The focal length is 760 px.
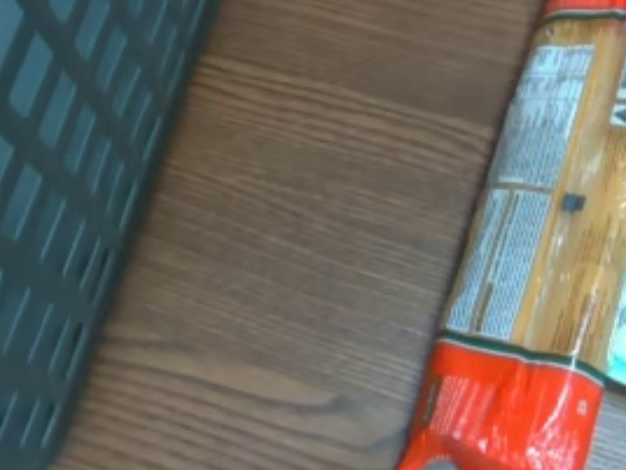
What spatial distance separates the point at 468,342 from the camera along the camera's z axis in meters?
0.336

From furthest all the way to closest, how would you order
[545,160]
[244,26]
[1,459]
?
1. [244,26]
2. [545,160]
3. [1,459]

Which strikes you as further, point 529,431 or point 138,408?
point 138,408

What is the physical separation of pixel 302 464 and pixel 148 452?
7.6 centimetres

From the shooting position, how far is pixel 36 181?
10.73 inches

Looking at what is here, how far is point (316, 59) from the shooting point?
1.433 feet

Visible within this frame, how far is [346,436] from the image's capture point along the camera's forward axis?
0.361 metres

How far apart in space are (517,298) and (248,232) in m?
0.146

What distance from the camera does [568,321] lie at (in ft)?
1.057

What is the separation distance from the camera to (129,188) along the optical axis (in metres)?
0.361

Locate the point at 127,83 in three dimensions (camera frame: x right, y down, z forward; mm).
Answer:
(-77, -63, 329)

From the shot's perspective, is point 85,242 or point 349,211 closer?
point 85,242

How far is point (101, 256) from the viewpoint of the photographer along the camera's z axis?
1.128 feet

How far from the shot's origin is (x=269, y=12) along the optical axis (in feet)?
1.482

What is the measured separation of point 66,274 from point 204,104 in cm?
15.7

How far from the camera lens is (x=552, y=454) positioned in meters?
0.304

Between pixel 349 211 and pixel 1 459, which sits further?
pixel 349 211

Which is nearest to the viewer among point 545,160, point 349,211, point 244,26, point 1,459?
point 1,459

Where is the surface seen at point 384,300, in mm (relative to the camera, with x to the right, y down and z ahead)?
(37, 33, 382)

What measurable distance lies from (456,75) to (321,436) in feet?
0.684

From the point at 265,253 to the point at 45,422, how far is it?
13.3 cm

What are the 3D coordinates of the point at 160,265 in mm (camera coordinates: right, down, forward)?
(-79, 16, 405)

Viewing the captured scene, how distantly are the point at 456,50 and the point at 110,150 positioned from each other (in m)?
0.204
